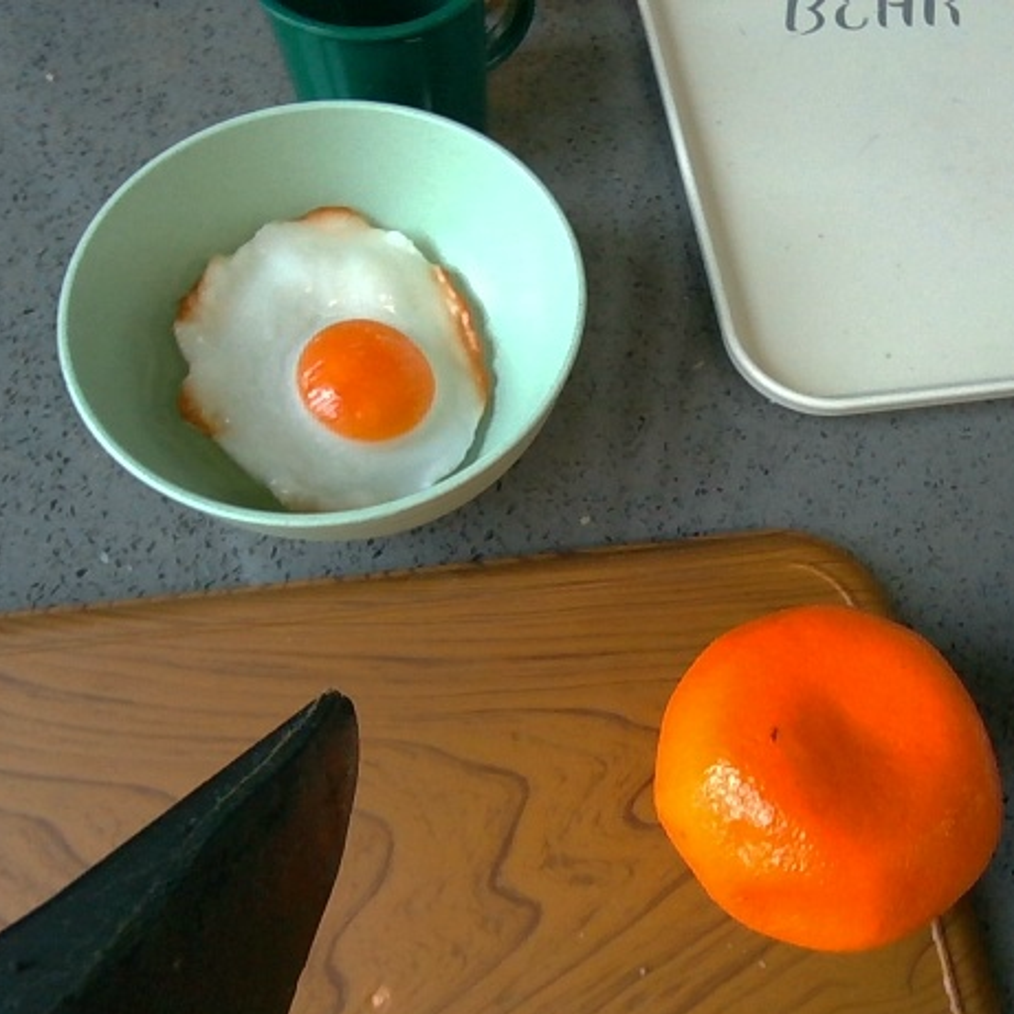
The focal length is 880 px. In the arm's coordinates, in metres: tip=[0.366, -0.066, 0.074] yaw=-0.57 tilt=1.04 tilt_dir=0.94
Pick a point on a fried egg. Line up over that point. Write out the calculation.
Fried egg: pixel (342, 364)
Going straight down, the gripper lands at: (591, 889)
Offset right in the picture ≈ -0.077 m
Offset up in the picture ≈ 0.129 m
Picture right, in the arm's axes = (cos(yaw), sin(yaw)) = (cos(-0.57), sin(-0.57)) = (0.842, -0.540)
Picture up, in the arm's axes = (-sin(yaw), cos(yaw)) = (0.540, 0.842)
Move = offset right × picture right + offset up × picture up = -0.077 × (0.842, -0.540) + 0.129 × (0.540, 0.842) = (0.005, 0.150) m
Target = tip + move = (0.366, -0.066) + (0.005, 0.150) = (0.371, 0.084) m
Distance to move = √(0.005² + 0.150²) = 0.150 m
Lined up before moving (within 0.02 m)? 0.150 ≥ 0.02, so no
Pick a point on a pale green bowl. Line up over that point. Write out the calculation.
Pale green bowl: pixel (513, 243)
Going straight down, the gripper lands at: (591, 889)
Offset right in the picture ≈ -0.032 m
Offset up in the picture ≈ 0.169 m
Picture right, in the arm's axes = (cos(yaw), sin(yaw)) = (cos(-0.57), sin(-0.57)) = (0.842, -0.540)
Picture up, in the arm's axes = (-sin(yaw), cos(yaw)) = (0.540, 0.842)
Move = offset right × picture right + offset up × picture up = -0.032 × (0.842, -0.540) + 0.169 × (0.540, 0.842) = (0.064, 0.160) m
Target = tip + move = (0.366, -0.066) + (0.064, 0.160) = (0.430, 0.094) m
Distance to move = √(0.064² + 0.160²) = 0.172 m
Lined up before moving (within 0.02 m)? 0.172 ≥ 0.02, so no
